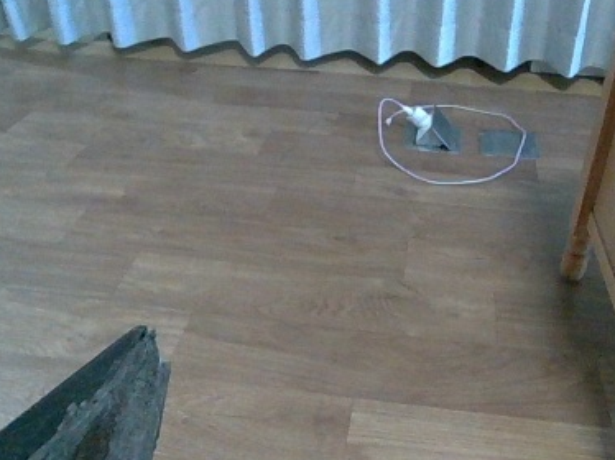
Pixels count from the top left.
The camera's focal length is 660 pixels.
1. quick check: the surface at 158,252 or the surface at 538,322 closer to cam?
the surface at 538,322
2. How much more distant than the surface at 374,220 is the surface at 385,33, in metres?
approx. 0.506 metres
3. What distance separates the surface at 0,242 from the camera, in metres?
approx. 1.075 metres
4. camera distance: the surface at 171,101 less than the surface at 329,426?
no
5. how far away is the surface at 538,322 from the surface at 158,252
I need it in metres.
approx. 0.585 metres
